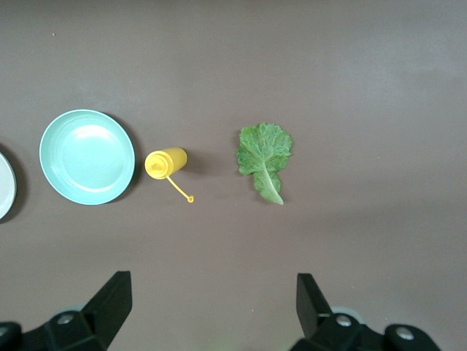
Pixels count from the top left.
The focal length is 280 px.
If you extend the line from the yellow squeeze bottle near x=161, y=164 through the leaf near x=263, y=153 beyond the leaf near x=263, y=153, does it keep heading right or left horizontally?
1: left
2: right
2: right
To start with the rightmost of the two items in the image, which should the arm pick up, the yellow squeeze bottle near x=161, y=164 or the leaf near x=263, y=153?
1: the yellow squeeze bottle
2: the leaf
2: the leaf
